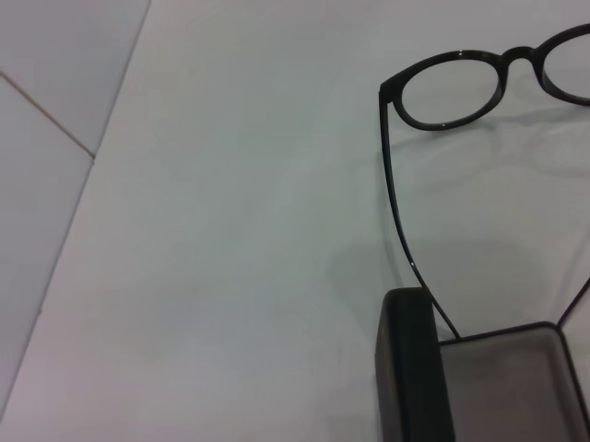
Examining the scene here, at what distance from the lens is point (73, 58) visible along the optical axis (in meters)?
0.462

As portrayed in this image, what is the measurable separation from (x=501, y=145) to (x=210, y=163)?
8.00 inches

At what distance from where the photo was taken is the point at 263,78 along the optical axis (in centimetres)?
44.4

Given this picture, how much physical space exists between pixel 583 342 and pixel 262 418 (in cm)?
15.9

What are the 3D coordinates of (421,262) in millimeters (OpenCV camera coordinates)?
(71, 21, 304)

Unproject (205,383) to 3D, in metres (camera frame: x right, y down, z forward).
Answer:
(-0.048, 0.091, 0.321)

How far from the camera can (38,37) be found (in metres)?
0.430

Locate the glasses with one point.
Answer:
[452, 87]

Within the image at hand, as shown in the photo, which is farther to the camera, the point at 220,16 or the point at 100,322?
the point at 220,16

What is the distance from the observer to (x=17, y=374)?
38.5cm

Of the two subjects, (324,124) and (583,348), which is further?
(324,124)

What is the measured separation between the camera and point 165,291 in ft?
1.214

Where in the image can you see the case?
(410,369)

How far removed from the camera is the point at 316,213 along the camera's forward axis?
0.352 m

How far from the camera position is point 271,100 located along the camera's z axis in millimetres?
427

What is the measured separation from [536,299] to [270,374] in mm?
141

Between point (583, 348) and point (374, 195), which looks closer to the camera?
point (583, 348)

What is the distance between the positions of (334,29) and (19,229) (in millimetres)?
277

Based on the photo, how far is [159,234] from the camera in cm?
40.1
